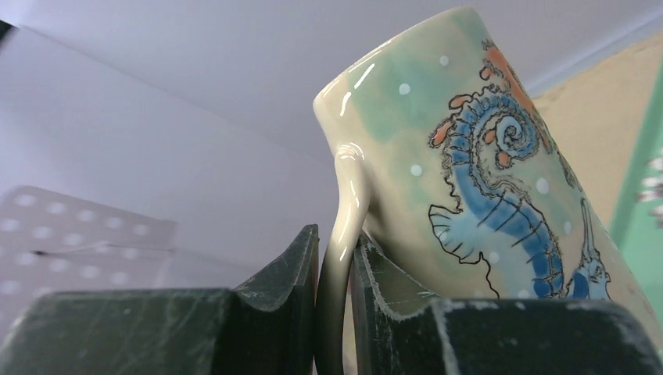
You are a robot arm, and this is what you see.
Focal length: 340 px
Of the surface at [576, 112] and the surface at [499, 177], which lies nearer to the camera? the surface at [499, 177]
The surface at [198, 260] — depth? ~78.4 centimeters
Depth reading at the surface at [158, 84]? ~84.0 centimeters
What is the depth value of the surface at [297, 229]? ~92.4 centimeters
